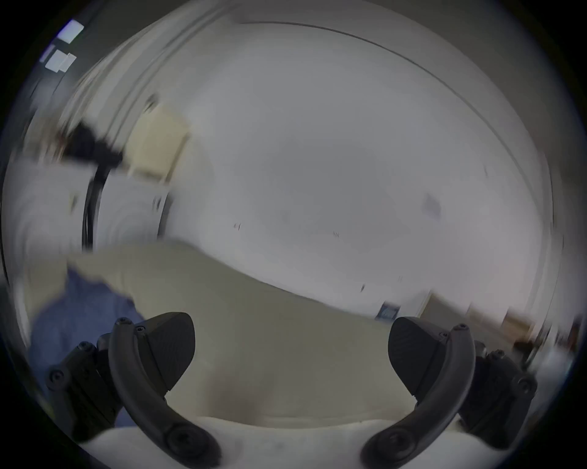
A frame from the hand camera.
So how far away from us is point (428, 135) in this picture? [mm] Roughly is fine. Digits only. 1015
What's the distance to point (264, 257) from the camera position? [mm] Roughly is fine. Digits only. 1169
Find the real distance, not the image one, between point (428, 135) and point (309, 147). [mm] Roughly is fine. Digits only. 1064
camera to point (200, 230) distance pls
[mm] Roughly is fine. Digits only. 1179
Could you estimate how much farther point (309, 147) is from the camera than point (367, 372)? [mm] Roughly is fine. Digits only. 629
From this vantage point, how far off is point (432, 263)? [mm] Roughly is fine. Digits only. 1109
